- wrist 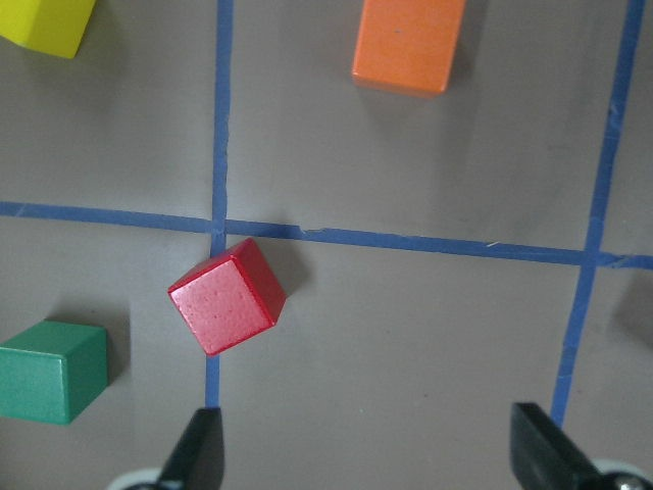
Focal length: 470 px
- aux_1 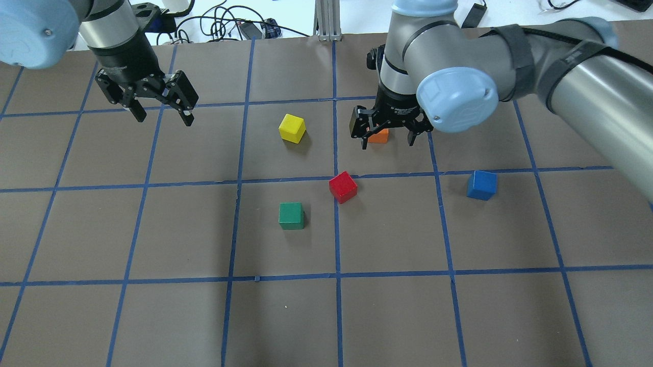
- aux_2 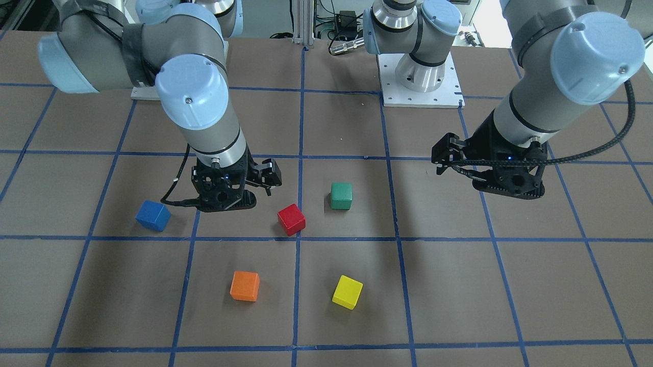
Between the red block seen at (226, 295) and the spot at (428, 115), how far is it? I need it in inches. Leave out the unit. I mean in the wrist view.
6.5
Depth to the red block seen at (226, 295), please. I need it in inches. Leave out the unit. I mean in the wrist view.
11.0
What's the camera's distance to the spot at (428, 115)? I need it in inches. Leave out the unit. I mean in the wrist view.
11.6
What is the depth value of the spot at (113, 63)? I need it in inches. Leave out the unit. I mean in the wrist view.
11.8
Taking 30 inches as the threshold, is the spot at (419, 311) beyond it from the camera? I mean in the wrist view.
no
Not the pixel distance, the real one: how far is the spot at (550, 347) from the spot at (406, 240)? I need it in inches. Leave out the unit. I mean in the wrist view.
4.9
